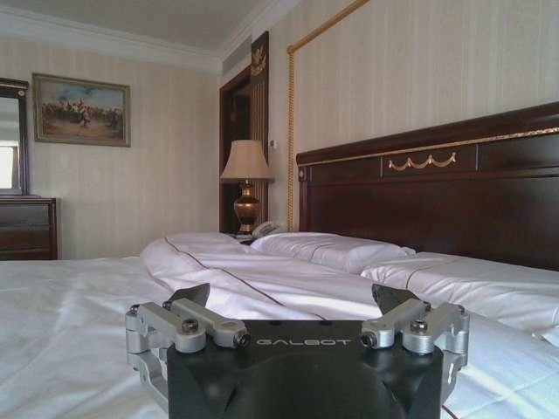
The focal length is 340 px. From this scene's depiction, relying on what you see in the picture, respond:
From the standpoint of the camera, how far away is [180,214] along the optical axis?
3.636 metres

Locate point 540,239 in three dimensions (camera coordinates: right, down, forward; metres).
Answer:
(0.855, 0.088, 1.093)

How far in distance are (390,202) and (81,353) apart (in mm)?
1388

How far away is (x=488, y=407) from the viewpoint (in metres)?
0.382

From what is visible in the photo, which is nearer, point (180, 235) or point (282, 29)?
point (180, 235)

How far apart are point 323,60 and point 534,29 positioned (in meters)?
1.192

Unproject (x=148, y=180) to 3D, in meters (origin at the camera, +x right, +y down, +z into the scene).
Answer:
(-1.287, -0.326, 3.471)

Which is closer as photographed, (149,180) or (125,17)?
(125,17)

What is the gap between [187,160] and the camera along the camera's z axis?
11.967 ft

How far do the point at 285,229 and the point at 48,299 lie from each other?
1785 millimetres

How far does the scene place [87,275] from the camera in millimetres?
1159

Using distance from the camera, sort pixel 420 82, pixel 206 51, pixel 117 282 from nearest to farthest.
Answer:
1. pixel 117 282
2. pixel 420 82
3. pixel 206 51

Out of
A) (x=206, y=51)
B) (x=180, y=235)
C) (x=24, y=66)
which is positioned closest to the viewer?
(x=180, y=235)

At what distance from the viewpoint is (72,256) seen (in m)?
3.173

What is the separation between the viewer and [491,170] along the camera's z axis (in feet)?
3.977

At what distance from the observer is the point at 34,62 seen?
2977 millimetres

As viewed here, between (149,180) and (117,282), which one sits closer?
(117,282)

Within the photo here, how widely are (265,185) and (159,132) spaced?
4.689 ft

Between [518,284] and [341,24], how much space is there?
1711 millimetres

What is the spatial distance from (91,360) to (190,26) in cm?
327.2

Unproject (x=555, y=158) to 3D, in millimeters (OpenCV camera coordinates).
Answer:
(866, -167, 1048)

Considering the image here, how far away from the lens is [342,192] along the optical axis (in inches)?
75.89

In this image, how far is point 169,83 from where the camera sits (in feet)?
11.586
